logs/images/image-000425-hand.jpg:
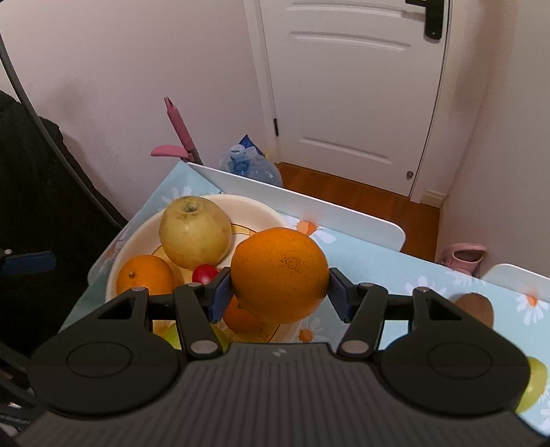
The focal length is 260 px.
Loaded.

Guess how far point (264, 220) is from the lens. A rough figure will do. 256 millimeters
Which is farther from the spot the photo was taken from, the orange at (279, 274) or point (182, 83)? point (182, 83)
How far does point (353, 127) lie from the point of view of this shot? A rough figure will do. 1088 millimeters
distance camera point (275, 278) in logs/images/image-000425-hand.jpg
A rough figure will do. 118 millimeters
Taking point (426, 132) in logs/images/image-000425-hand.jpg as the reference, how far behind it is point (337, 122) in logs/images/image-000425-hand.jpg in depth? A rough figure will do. 204 millimeters
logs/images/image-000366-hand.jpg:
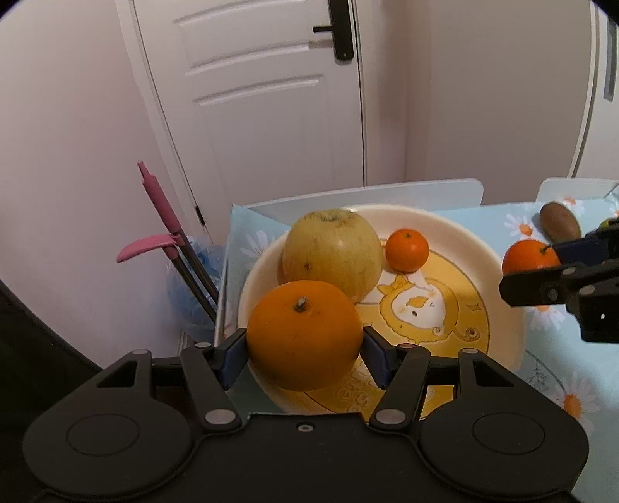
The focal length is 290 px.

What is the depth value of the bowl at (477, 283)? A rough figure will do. 208 millimeters
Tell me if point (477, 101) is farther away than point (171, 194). no
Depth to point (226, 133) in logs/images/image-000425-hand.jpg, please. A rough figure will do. 1084 millimeters
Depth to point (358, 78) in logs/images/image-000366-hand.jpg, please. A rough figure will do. 897 millimeters
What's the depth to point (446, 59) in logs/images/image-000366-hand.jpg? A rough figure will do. 605 millimeters
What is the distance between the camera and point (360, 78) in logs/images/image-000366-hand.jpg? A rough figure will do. 895 millimeters
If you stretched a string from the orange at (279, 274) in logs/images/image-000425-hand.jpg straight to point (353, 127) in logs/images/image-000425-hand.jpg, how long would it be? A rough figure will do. 1134 millimeters
